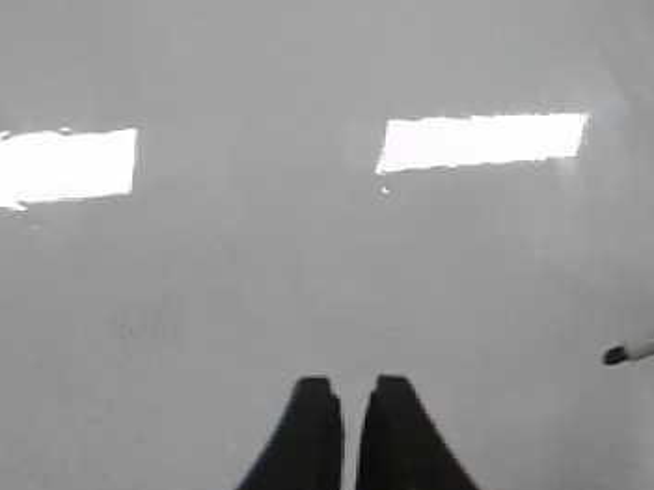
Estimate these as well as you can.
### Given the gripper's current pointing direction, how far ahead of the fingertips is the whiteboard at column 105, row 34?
Roughly 217 mm

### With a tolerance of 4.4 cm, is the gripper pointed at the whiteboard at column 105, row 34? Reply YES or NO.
NO

